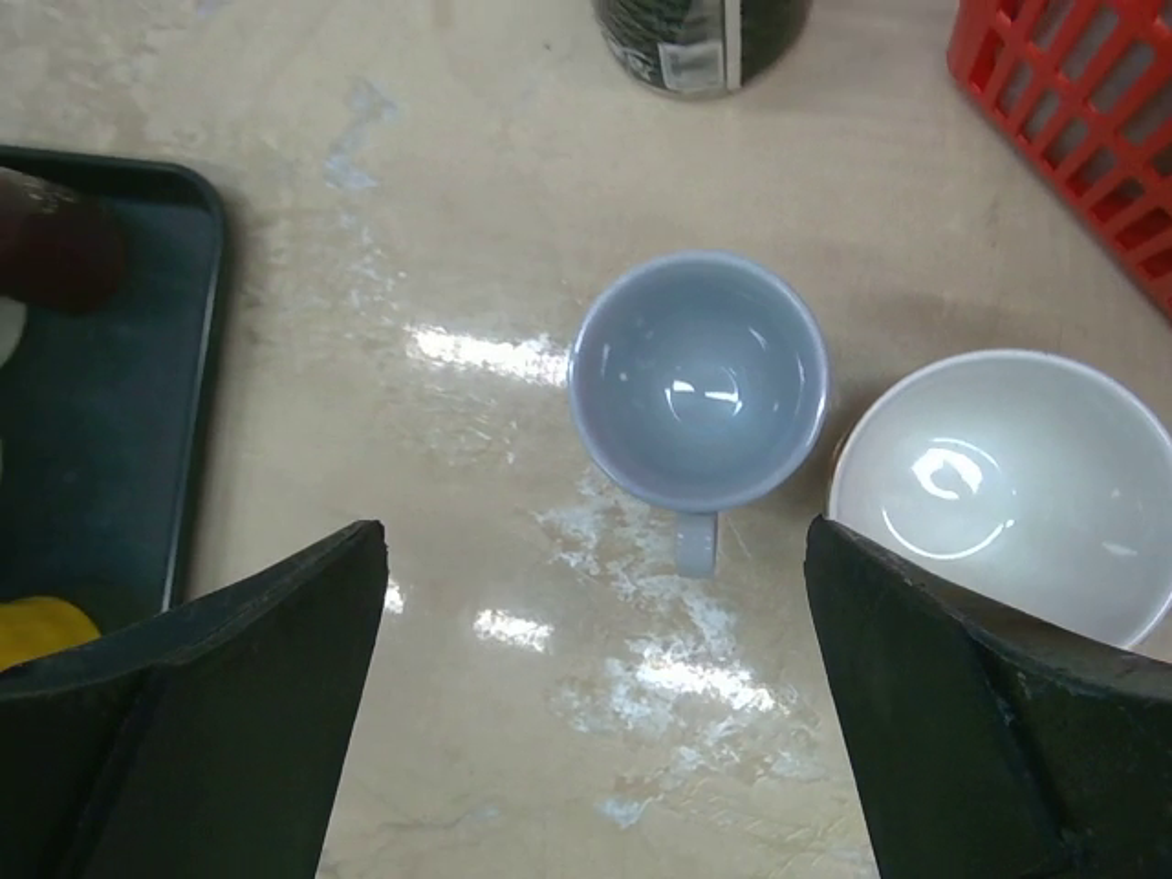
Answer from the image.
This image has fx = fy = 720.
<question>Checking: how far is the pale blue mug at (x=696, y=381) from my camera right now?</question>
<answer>12 in.</answer>
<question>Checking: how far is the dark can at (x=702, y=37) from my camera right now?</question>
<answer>11 in.</answer>
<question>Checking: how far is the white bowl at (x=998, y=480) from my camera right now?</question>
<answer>12 in.</answer>
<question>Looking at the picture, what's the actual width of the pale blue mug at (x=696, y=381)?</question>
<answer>3 in.</answer>
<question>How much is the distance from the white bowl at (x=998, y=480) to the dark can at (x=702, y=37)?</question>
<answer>9 in.</answer>
